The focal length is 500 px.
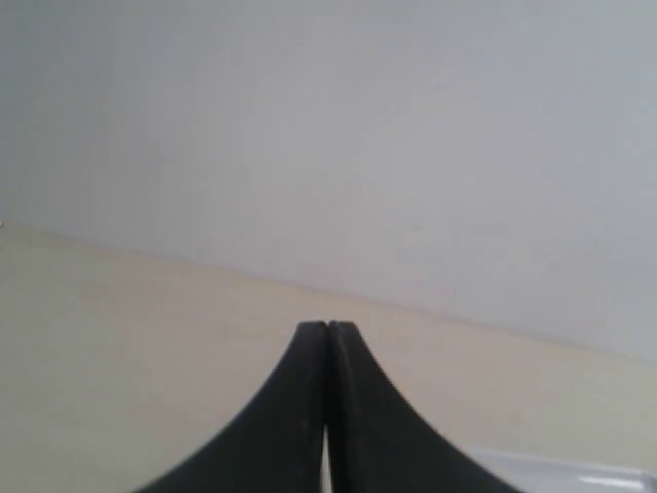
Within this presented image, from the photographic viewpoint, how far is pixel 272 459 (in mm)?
65

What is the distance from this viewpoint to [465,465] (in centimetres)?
6.5

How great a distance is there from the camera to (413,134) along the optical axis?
1.886 ft

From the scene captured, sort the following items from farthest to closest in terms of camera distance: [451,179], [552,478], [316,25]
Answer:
1. [451,179]
2. [316,25]
3. [552,478]

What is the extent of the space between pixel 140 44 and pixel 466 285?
0.48m

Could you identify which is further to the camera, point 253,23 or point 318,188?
point 318,188

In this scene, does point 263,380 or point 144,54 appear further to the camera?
point 144,54

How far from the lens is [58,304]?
20.13 inches

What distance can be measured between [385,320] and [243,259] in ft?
0.64

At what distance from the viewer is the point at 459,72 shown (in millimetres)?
542

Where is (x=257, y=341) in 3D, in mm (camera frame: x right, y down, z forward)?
(-73, 124, 531)

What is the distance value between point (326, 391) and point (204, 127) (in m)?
0.51

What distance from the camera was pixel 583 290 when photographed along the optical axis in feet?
2.19

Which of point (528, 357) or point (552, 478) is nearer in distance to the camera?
point (552, 478)

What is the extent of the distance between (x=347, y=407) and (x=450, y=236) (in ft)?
1.88

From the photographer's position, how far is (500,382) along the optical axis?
0.57m

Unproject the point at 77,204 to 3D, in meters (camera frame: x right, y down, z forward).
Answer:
(-0.299, -0.023, 0.612)

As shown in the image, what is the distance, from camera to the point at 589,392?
59.3 cm

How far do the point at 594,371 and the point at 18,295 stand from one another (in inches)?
26.30

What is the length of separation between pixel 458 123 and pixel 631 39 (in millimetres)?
189

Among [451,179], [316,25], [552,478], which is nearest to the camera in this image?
[552,478]

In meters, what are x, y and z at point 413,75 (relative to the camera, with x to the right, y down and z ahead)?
(0.093, -0.159, 0.544)

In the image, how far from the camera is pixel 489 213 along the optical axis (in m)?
0.62
